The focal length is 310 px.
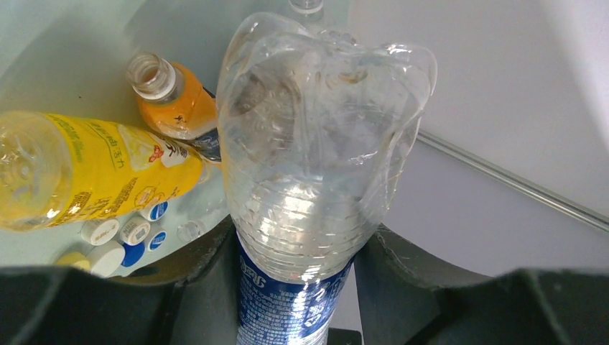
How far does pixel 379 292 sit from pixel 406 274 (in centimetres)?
1.8

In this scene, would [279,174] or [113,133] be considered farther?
[113,133]

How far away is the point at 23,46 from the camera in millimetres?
170

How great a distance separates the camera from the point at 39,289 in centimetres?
3.3

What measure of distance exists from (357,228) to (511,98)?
0.71 meters

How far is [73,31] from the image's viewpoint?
188 mm

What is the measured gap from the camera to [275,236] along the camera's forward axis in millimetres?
94

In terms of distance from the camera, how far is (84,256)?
0.928 feet

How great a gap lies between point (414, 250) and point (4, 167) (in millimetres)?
208

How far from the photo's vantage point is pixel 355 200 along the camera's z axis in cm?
9.4

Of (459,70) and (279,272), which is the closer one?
(279,272)

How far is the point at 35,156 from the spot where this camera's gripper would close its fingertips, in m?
0.14

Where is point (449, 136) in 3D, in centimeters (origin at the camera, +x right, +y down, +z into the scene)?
(41.4, -10.5, 89.4)

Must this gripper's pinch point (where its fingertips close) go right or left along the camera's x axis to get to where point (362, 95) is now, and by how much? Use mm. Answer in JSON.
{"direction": "right", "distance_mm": 18}

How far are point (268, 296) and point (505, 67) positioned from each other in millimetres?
666

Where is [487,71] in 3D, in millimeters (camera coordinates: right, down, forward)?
(363, -204, 616)

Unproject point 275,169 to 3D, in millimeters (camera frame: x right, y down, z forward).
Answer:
(-9, -1, 90)

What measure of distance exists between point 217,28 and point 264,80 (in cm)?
25.5

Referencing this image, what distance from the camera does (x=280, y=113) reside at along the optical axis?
88 mm

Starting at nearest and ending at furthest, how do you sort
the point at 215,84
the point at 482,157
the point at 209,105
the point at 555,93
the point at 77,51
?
the point at 77,51
the point at 209,105
the point at 215,84
the point at 555,93
the point at 482,157

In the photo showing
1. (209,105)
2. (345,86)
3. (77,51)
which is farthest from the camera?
(209,105)

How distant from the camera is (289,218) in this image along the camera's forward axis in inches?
3.63

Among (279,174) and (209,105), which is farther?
(209,105)

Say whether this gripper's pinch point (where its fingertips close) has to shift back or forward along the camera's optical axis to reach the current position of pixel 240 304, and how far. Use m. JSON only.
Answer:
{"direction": "back", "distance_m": 0.037}

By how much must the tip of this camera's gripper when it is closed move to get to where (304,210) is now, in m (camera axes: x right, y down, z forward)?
(0.002, -0.007, -0.058)

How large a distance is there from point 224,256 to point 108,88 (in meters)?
0.20

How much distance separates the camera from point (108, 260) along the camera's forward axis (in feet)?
1.01
